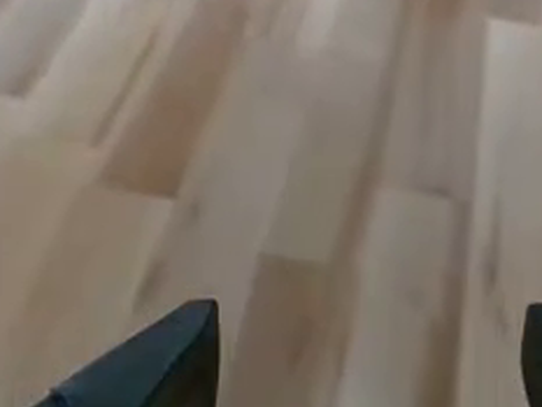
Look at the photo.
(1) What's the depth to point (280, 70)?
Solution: 397 mm
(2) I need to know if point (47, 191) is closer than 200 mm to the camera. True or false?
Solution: false
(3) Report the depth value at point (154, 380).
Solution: 78 mm
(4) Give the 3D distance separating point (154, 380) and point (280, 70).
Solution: 331 mm
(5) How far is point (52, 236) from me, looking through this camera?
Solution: 327 mm
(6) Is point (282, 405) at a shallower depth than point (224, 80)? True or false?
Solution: true
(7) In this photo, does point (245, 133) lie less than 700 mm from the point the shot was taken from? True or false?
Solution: true
